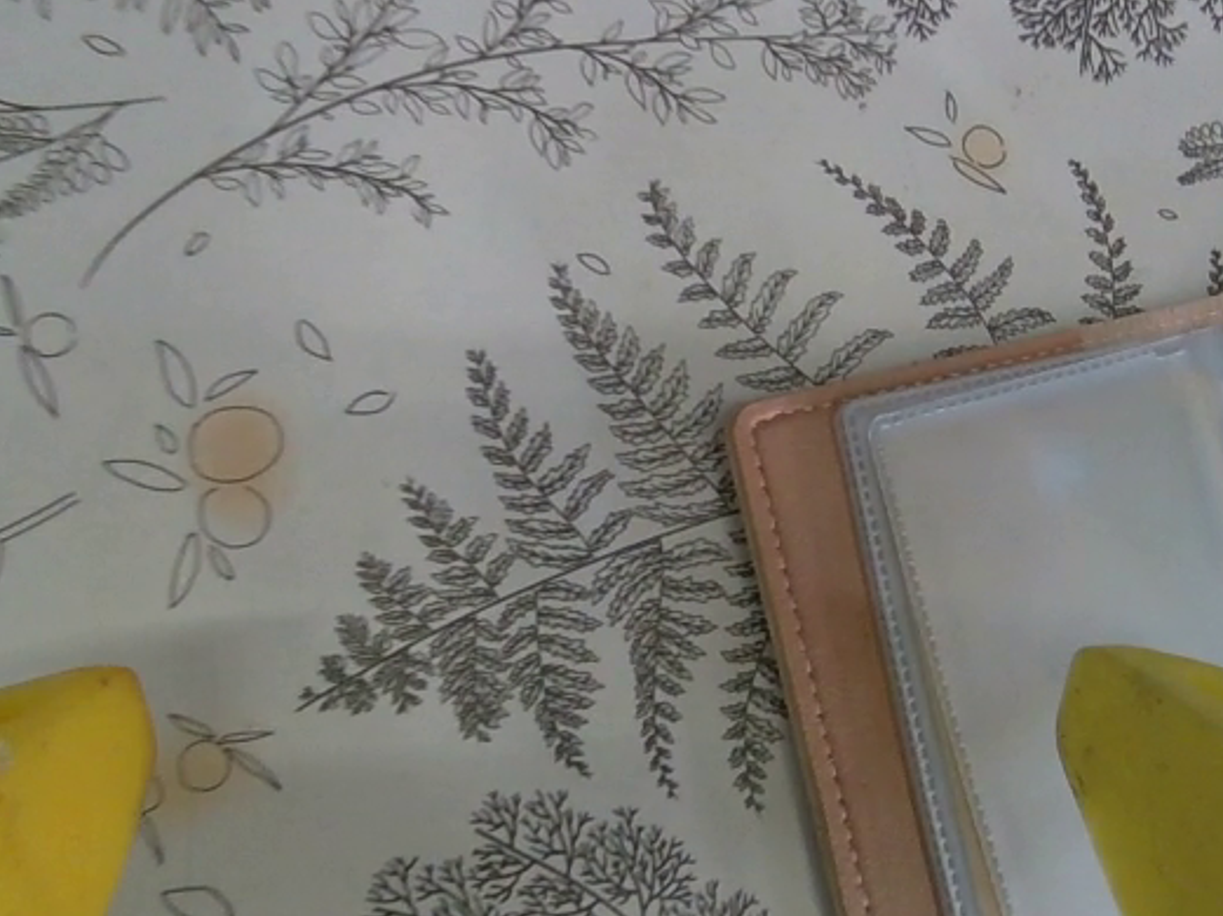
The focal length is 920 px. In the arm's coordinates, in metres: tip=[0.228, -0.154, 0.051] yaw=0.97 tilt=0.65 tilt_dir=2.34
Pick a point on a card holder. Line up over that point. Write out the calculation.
Card holder: pixel (970, 517)
Going straight down, the gripper lands at: (562, 657)
Offset right in the image ≈ 0.061 m
Offset up in the image ≈ 0.019 m
Image right, in the arm's axes = (cos(yaw), sin(yaw)) = (cos(0.97), sin(0.97)) = (0.565, 0.825)
Image up, in the arm's axes = (-sin(yaw), cos(yaw)) = (-0.825, 0.565)
Move = offset right · image right + offset up · image up = 0.061 · (0.565, 0.825) + 0.019 · (-0.825, 0.565) = (0.019, 0.061) m
Target = tip + move = (0.228, -0.154) + (0.019, 0.061) = (0.247, -0.093) m
Distance to move = √(0.019² + 0.061²) = 0.064 m
Lined up before the move (within 0.02 m)? 0.064 ≥ 0.02, so no
